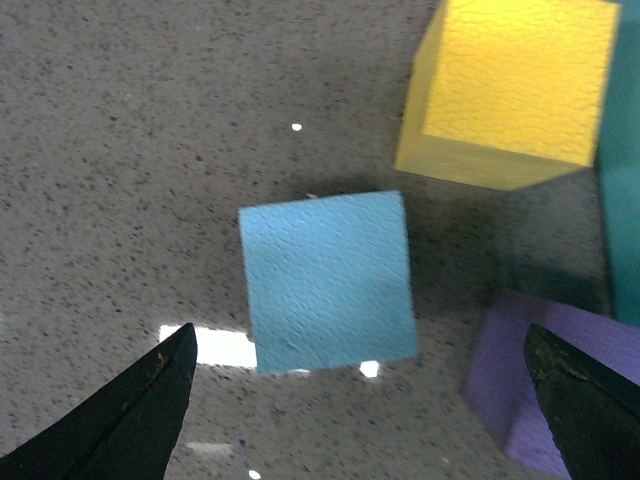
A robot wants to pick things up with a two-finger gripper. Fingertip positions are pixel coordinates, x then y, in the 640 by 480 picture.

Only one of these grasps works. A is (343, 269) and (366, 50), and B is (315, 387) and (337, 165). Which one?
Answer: B

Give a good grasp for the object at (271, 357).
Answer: [[237, 287], [425, 265]]

